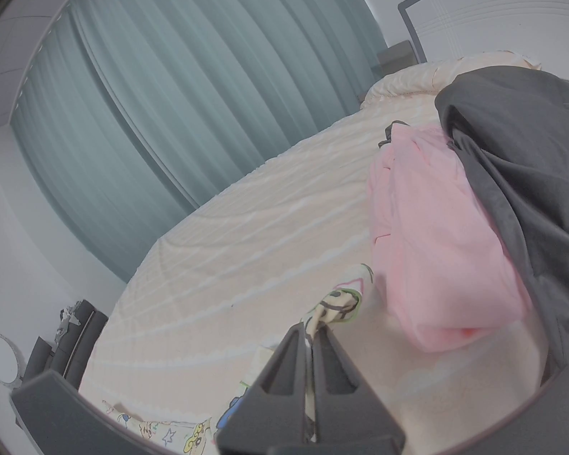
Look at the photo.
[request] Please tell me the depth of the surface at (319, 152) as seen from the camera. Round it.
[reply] 55 centimetres
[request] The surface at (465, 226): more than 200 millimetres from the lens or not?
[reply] Nope
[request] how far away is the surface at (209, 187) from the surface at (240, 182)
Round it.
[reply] 51 centimetres
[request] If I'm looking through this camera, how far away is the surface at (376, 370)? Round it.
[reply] 10 centimetres
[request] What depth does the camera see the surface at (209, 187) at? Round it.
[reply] 128 centimetres
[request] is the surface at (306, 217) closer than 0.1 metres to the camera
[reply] Nope
